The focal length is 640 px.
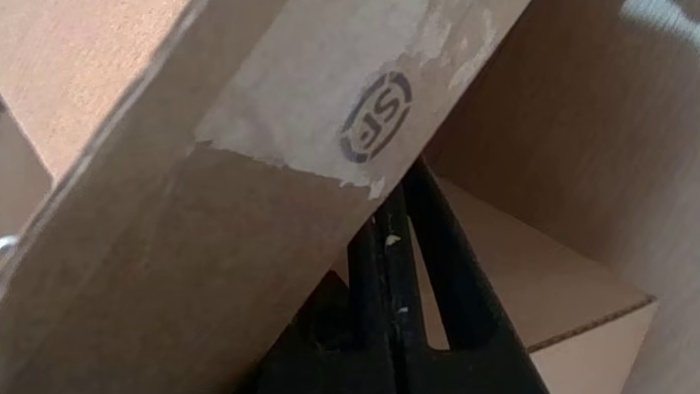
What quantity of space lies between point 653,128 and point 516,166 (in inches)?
1.86

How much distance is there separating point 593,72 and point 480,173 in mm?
53

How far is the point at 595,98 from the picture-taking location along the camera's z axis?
0.702 feet

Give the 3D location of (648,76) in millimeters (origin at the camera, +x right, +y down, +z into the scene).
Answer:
(93, -38, 203)

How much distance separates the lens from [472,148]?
0.244 metres

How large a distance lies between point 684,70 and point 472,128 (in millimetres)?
73

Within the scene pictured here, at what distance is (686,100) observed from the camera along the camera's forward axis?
0.644 feet

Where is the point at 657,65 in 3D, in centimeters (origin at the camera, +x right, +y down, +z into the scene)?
(9.5, -4.1, 20.1)

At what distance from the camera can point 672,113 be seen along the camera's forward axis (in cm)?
19.9

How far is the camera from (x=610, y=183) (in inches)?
8.40

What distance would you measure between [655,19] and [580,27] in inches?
0.93

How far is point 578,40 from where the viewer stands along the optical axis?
0.217 meters

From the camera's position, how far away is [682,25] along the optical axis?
19.5 centimetres

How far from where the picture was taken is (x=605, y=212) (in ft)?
0.705

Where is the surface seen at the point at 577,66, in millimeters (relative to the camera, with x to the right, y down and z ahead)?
(76, -44, 217)

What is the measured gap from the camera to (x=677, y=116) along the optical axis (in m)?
0.198
